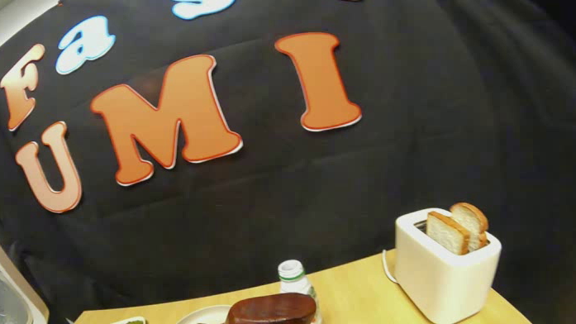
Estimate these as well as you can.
the spot at (230, 188) camera range ... 67.6cm
the spot at (65, 126) range from camera ... 61.3cm
the spot at (253, 210) distance to camera ... 68.7cm
the spot at (164, 293) distance from viewpoint ... 72.7cm
the spot at (325, 126) camera depth ... 66.9cm
depth to the spot at (402, 149) ... 68.9cm
